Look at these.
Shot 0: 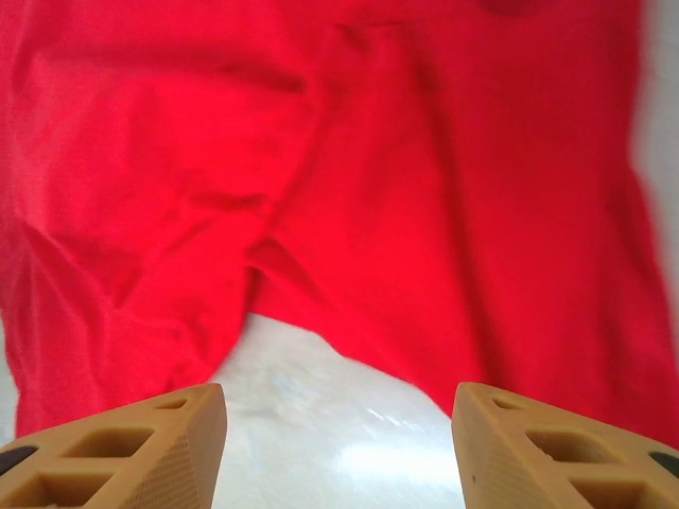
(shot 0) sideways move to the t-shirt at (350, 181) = 0.4 centimetres right
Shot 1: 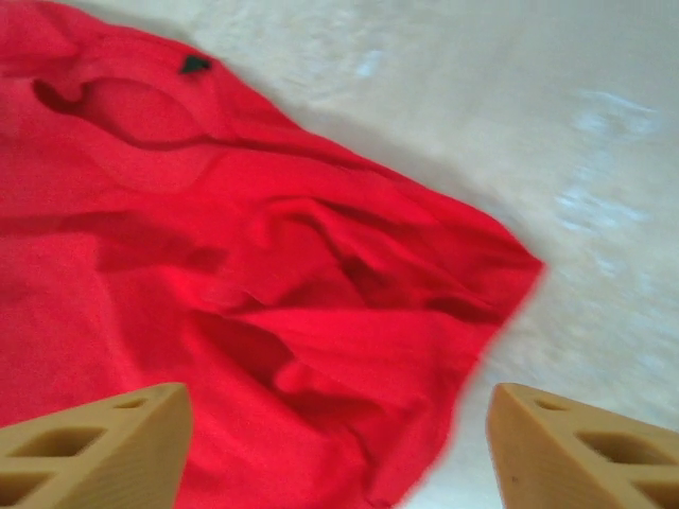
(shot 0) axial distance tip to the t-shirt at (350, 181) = 13.4 centimetres
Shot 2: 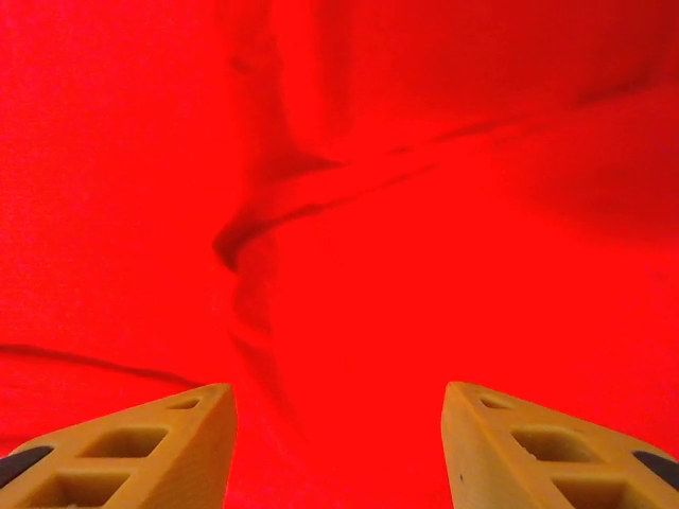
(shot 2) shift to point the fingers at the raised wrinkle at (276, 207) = 2.7 centimetres left, 1.1 centimetres up
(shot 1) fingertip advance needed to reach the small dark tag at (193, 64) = 19.8 centimetres
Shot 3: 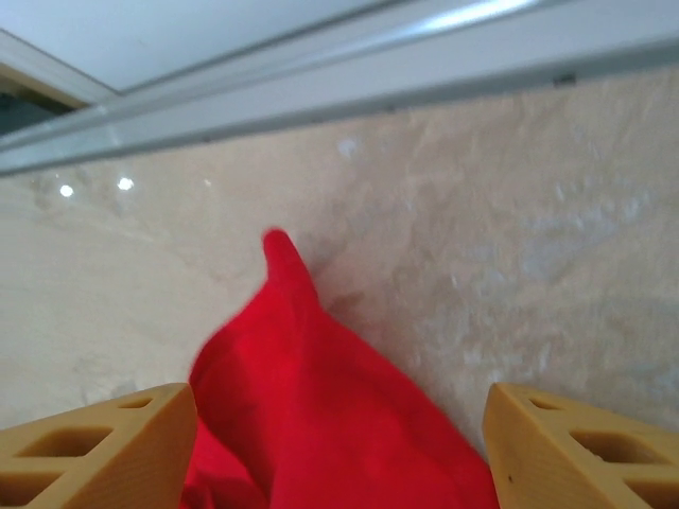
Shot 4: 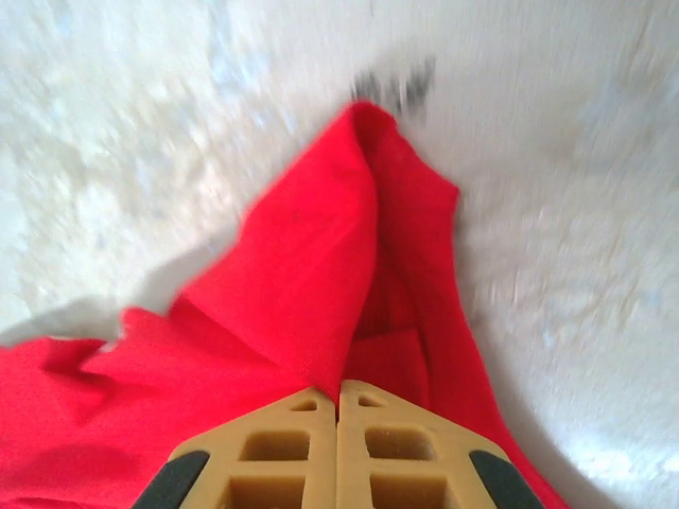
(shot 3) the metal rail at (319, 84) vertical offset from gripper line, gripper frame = 5.8 centimetres up
